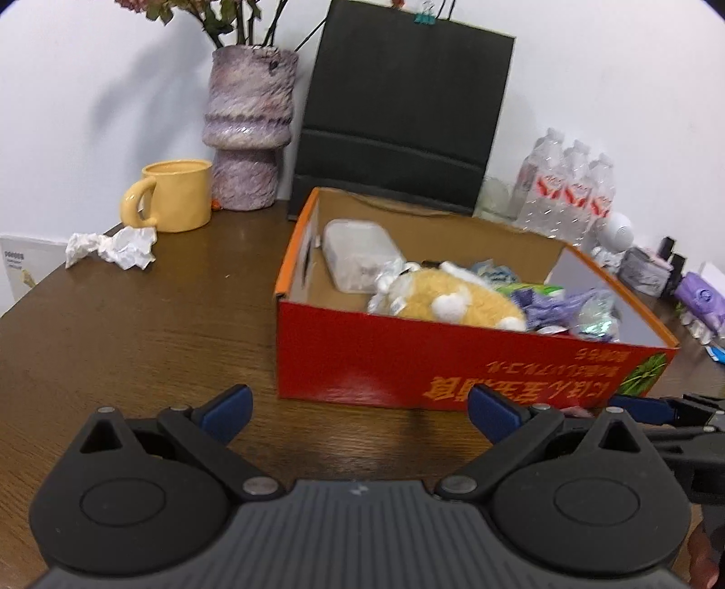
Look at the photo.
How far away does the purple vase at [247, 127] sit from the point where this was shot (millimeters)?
385 millimeters.

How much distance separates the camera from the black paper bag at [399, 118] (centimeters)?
39.2 centimeters.

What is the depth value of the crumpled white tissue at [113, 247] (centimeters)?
28.7 centimeters.

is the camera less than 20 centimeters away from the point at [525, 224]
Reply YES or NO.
NO.

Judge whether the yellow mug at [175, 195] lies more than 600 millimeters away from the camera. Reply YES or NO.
NO.

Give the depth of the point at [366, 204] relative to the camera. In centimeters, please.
35.7 centimeters.

